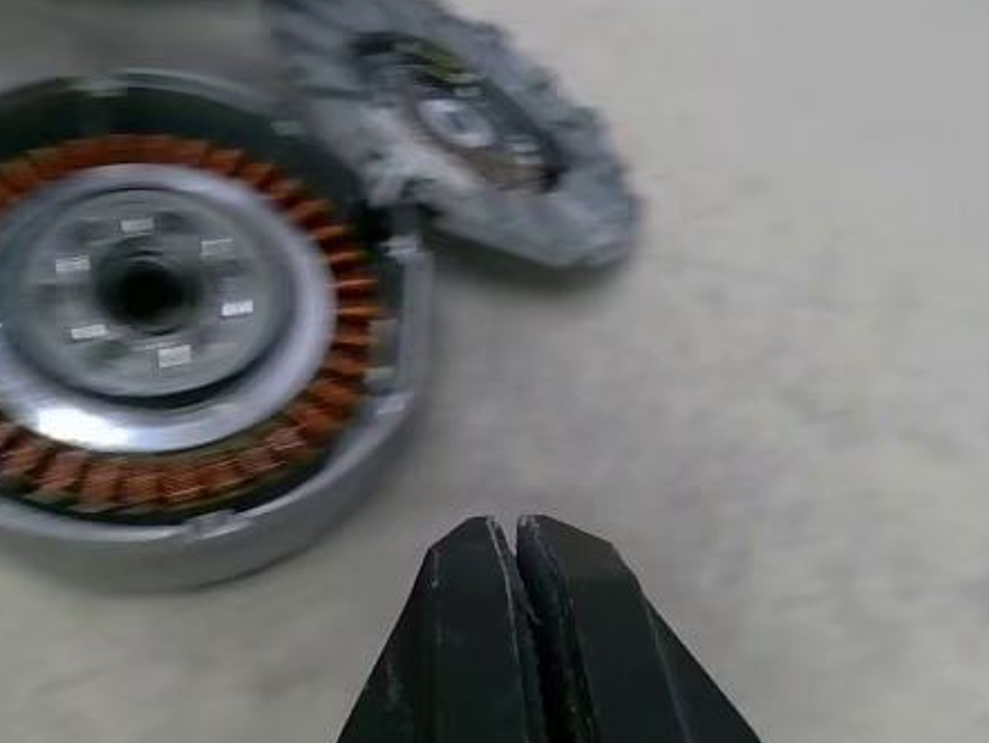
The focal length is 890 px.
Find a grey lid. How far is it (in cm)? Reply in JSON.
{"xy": [421, 97], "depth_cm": 18.7}
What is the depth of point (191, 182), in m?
0.154
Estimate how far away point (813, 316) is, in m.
0.206
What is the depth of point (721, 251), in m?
0.209
